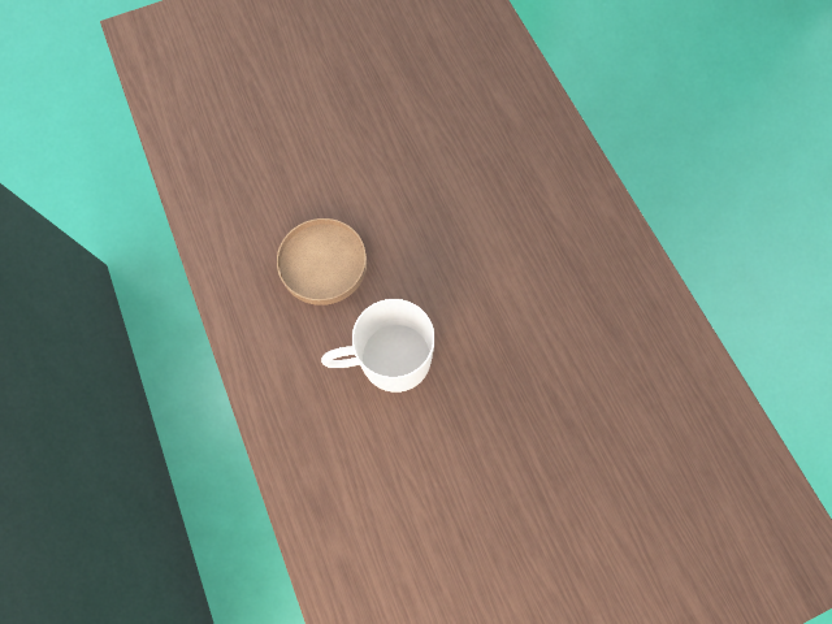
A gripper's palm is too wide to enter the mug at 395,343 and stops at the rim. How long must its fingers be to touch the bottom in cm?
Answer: 9 centimeters
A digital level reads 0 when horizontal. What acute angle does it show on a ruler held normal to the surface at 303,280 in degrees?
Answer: 90°
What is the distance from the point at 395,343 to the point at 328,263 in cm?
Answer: 14 centimeters
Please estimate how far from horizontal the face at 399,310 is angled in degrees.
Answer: 89°
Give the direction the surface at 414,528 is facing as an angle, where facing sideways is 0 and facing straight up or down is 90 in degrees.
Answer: 90°
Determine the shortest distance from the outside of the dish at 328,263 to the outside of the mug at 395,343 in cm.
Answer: 6 centimeters
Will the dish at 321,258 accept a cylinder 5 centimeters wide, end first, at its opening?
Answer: Yes
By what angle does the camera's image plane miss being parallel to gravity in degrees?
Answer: 72°
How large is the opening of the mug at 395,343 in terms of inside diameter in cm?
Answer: 9 centimeters
